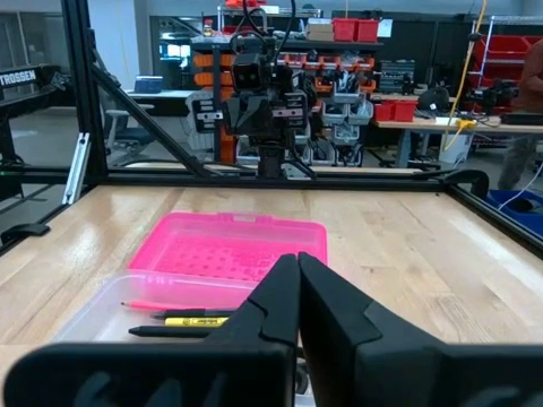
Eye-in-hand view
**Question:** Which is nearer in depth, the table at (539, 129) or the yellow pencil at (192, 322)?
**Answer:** The yellow pencil.

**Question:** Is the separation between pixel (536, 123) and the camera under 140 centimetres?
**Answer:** No.

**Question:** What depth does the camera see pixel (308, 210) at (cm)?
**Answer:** 64.6 centimetres.

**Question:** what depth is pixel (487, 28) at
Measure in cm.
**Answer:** 368.7 centimetres.

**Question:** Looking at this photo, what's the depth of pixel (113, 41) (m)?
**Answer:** 3.844 metres.

